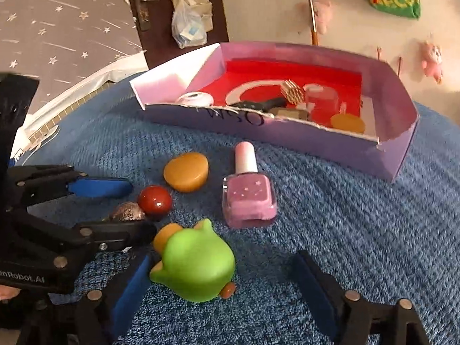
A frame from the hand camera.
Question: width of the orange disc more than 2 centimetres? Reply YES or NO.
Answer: YES.

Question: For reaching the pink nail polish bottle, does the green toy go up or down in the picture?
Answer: up

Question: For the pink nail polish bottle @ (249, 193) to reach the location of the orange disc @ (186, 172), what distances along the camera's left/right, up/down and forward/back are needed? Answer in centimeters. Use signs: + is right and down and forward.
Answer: -4.6, -1.7, +2.8

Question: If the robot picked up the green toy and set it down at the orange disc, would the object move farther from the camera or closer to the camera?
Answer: farther

